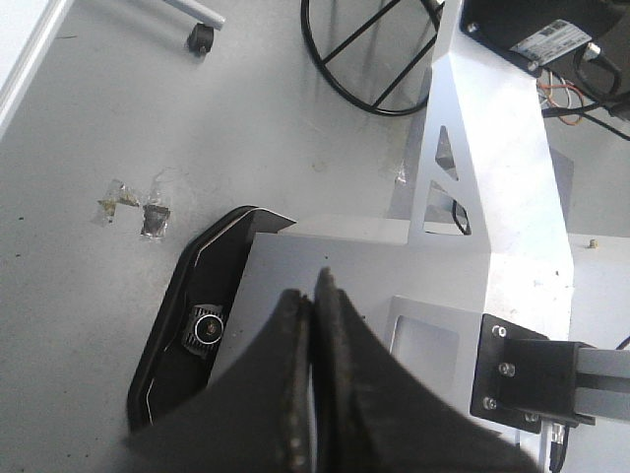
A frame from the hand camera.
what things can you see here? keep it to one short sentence a grey floor, a black ring with spokes, a small caster, pale metal panels, some cables and a blurry dark gripper.
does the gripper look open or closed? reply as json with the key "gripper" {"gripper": "closed"}
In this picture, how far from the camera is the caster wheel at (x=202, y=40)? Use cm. I'd say 110.9 cm.
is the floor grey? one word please yes
